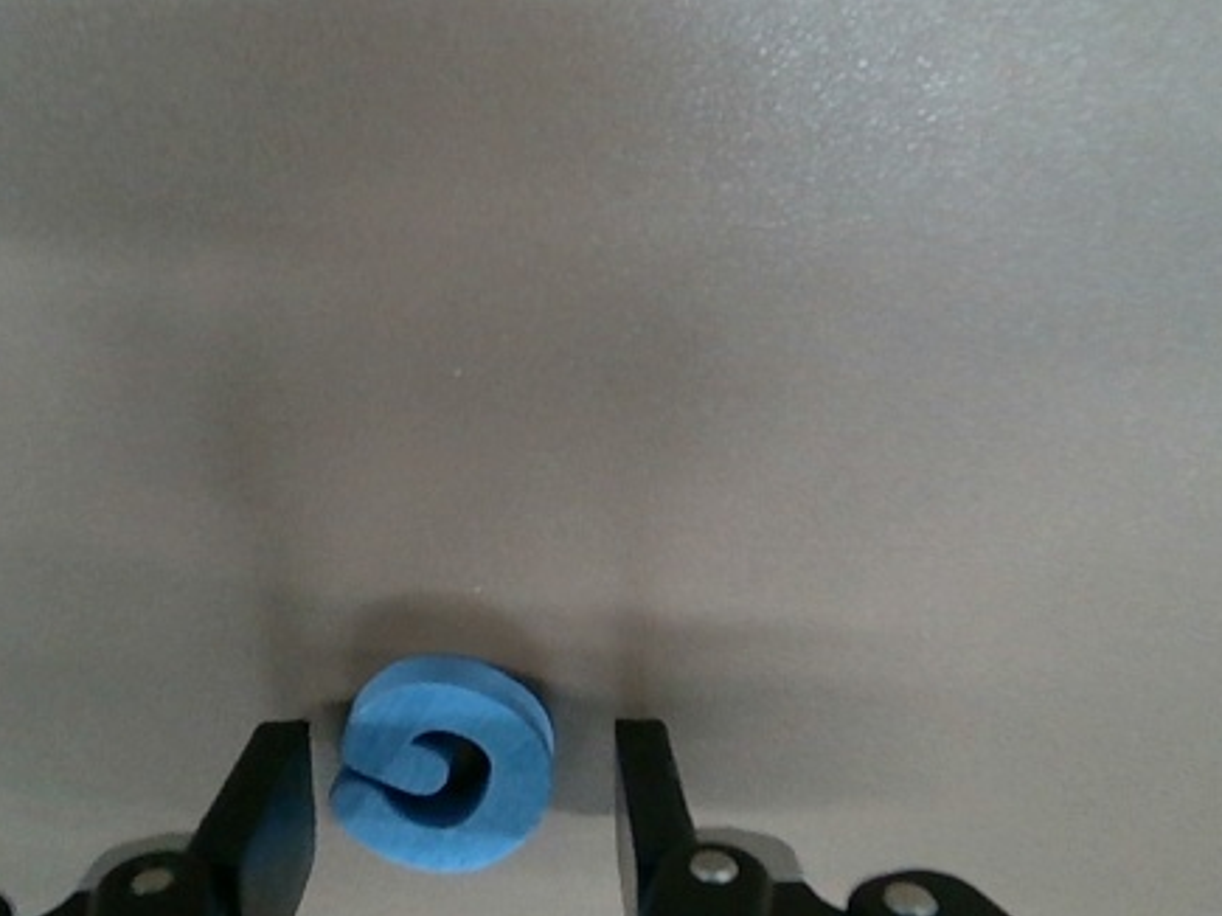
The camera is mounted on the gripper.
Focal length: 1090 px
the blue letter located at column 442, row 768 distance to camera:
15 centimetres
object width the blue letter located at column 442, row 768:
3 centimetres
